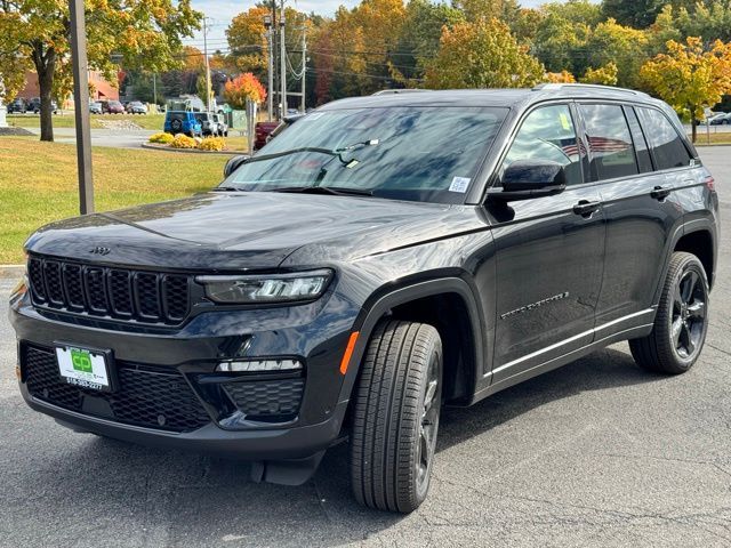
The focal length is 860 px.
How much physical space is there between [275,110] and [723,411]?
226ft

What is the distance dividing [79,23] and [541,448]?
8.79m

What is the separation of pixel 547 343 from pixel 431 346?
3.79 feet

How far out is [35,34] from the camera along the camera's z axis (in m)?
30.0

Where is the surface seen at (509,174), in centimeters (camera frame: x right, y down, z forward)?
(68, -47, 404)

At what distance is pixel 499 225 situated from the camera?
410 cm

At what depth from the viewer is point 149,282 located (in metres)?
3.29

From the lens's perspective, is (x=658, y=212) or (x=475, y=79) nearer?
(x=658, y=212)

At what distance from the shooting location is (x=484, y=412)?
504 centimetres

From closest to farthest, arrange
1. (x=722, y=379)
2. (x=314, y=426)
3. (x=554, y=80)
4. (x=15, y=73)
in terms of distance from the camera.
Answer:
(x=314, y=426), (x=722, y=379), (x=15, y=73), (x=554, y=80)

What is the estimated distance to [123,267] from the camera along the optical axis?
334 centimetres

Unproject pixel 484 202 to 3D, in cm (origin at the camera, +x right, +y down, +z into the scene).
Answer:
(57, -34, 410)

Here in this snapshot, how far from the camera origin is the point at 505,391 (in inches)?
215

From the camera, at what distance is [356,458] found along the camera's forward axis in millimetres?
3455

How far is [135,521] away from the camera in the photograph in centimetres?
358

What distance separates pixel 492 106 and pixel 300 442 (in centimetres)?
225

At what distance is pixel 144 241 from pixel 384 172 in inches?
55.2

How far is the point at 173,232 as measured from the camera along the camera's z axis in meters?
3.51

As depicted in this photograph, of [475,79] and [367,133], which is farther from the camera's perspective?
[475,79]

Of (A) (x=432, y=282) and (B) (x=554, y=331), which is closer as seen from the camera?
(A) (x=432, y=282)

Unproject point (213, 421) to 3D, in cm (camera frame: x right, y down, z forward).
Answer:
(-58, 56, 324)

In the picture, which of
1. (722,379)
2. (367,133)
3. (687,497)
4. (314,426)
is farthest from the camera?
(722,379)

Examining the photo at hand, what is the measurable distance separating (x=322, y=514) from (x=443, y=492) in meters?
0.60
